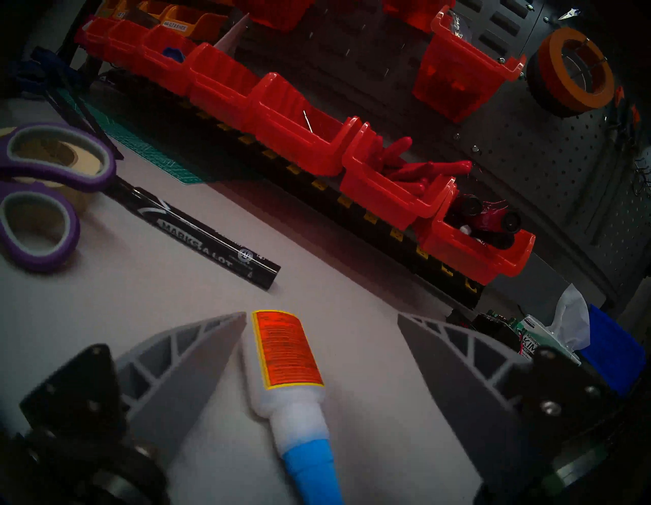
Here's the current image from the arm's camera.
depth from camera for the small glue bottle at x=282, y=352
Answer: 11 cm
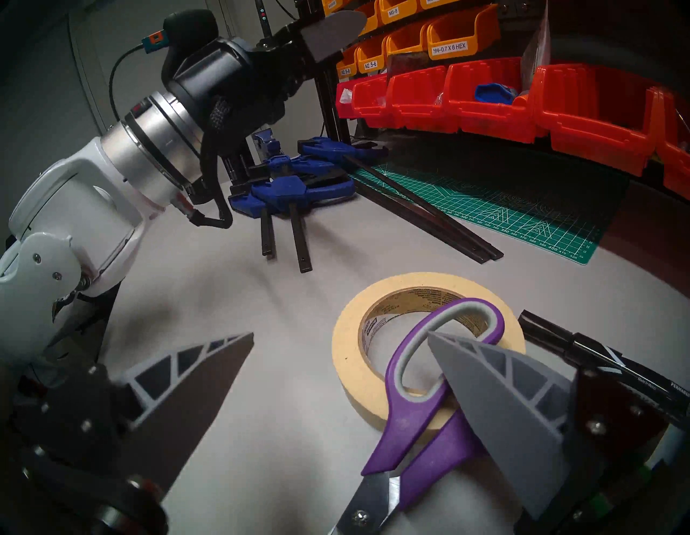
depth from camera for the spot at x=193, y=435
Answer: 7 cm
